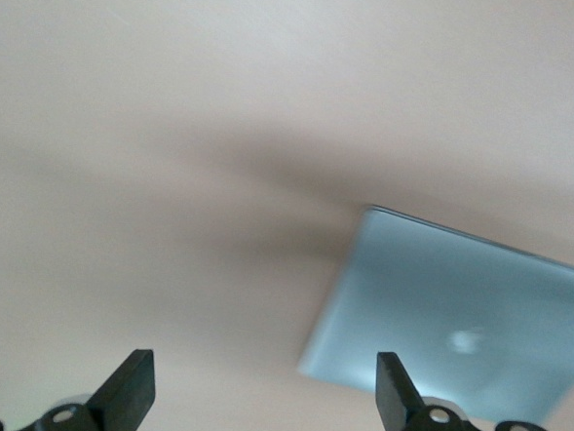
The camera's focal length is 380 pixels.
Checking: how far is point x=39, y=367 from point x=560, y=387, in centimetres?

59 centimetres

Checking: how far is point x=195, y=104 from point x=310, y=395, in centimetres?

34 centimetres

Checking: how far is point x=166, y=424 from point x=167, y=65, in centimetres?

40 centimetres

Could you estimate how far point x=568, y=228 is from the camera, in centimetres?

36 centimetres

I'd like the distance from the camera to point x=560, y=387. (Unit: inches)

17 inches

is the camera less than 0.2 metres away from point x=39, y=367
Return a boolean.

false

